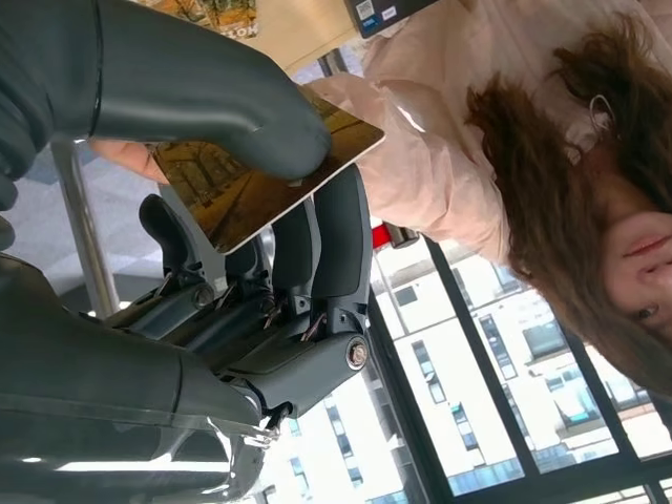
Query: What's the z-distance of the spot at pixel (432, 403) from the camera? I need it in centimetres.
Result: About 354.1cm.
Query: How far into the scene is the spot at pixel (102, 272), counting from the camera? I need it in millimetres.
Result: Roughly 1323mm.
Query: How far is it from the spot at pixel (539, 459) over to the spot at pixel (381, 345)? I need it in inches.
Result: About 53.9in apart.
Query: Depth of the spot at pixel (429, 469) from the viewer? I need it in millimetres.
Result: Roughly 3374mm.
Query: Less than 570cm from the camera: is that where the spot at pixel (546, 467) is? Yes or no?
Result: Yes
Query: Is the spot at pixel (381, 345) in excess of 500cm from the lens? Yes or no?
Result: No
